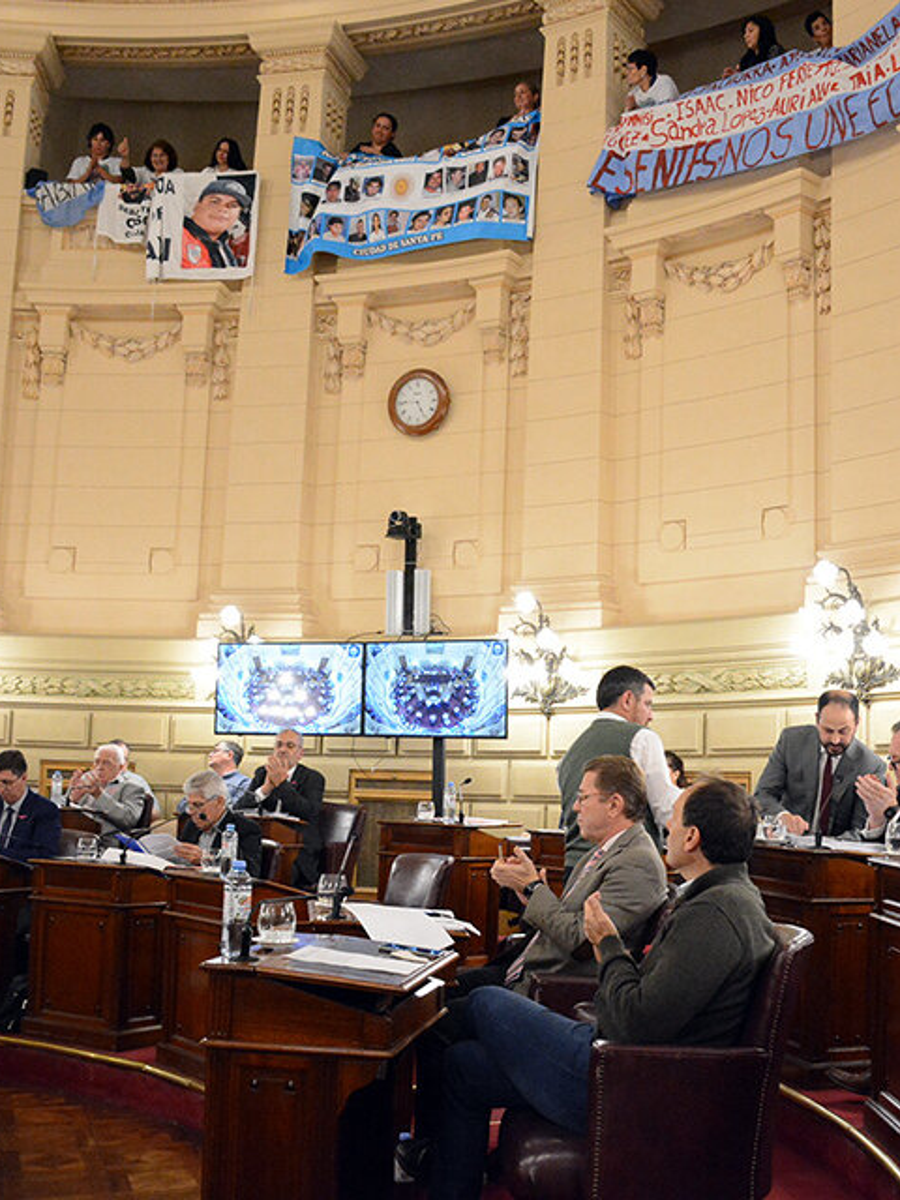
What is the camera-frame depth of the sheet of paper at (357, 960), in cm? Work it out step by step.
Edge pixels: (289, 952), (422, 969)
Physical size across the view ≈ 35.7 cm
Apparent size = sqrt((422 - 289)^2 + (969 - 952)^2) = 134 px
Focal length ≈ 1270 px
Distance from the camera = focal length * physical size / apparent size = 1270 * 35.7 / 134 = 338.4 cm
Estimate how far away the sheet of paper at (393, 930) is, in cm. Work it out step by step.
Edge pixels: (355, 920), (450, 934)
Physical size across the view ≈ 29.1 cm
Apparent size = sqrt((450 - 355)^2 + (934 - 920)^2) = 96 px
Distance from the camera = focal length * physical size / apparent size = 1270 * 29.1 / 96 = 385.0 cm
